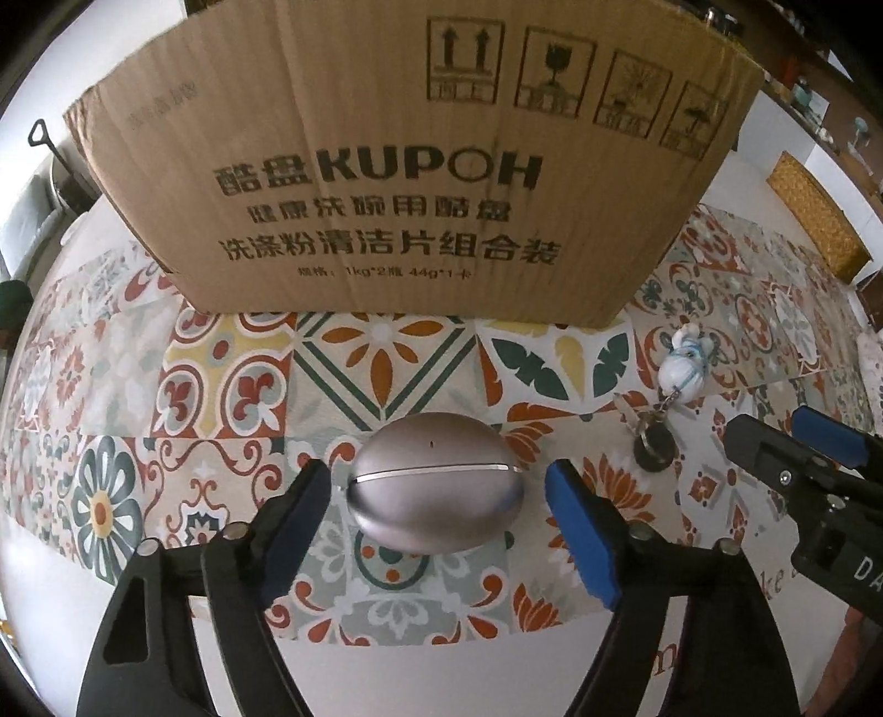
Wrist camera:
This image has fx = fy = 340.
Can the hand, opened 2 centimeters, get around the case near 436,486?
no
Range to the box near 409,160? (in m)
0.084 meters
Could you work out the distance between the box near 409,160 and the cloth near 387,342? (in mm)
91 millimeters
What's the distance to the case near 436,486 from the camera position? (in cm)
10.7 centimeters
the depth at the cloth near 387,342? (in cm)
16.0 centimeters
